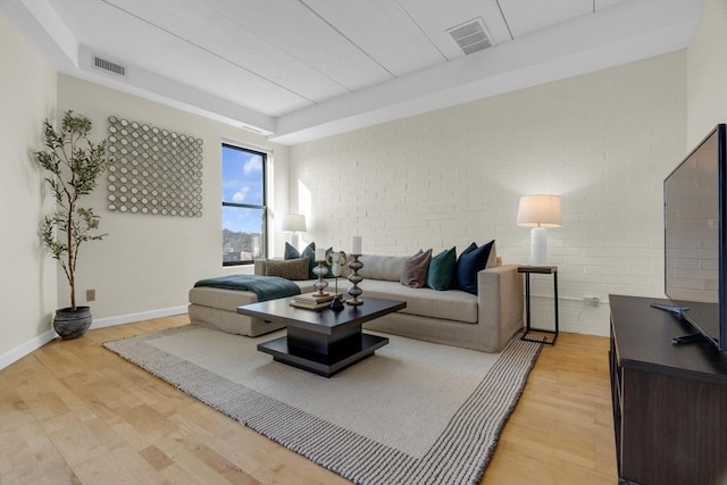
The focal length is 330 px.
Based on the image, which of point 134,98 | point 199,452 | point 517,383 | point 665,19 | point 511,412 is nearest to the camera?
point 199,452

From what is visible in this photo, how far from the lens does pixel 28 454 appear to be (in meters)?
1.39

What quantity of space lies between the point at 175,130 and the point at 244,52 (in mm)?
1464

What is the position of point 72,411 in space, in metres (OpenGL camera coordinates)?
(-1.53, -0.89, -1.72)

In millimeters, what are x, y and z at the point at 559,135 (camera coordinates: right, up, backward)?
(1891, 1031, -3174)

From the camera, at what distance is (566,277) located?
10.4ft

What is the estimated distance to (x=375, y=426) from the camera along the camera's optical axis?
1.57 m

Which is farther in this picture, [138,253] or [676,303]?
[138,253]

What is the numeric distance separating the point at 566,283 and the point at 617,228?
25.4 inches

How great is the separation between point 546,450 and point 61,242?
418 cm

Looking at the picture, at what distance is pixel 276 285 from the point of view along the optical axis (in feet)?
10.5

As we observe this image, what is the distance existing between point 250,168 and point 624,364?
4956mm

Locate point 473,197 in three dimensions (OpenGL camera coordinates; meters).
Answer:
(1.22, 0.51, -3.67)

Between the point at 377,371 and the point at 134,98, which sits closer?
the point at 377,371

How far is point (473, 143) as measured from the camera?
3668 mm

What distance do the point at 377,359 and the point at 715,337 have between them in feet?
5.86

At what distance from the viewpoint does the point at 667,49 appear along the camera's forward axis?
2.67m

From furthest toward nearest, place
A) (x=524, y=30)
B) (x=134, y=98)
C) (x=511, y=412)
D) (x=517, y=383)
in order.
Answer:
(x=134, y=98), (x=524, y=30), (x=517, y=383), (x=511, y=412)

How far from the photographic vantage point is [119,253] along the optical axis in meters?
3.53

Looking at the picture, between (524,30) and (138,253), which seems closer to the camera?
(524,30)

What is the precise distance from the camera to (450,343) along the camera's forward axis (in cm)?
271

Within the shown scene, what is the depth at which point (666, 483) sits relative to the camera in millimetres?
1062

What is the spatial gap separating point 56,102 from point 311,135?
110 inches
